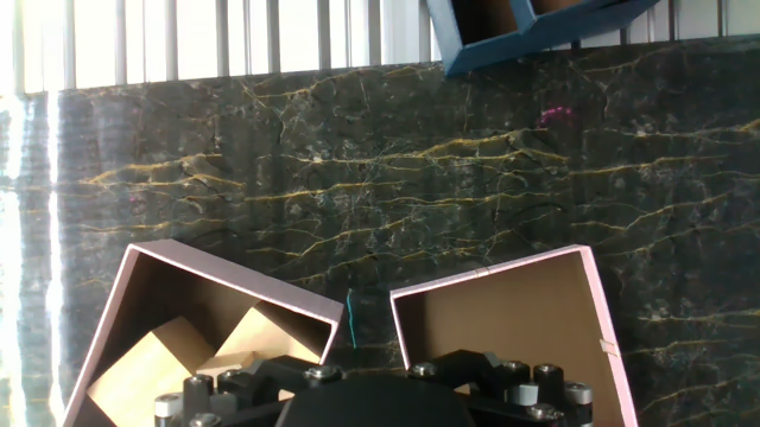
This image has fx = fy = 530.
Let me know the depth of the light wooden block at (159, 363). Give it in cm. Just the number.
36.2
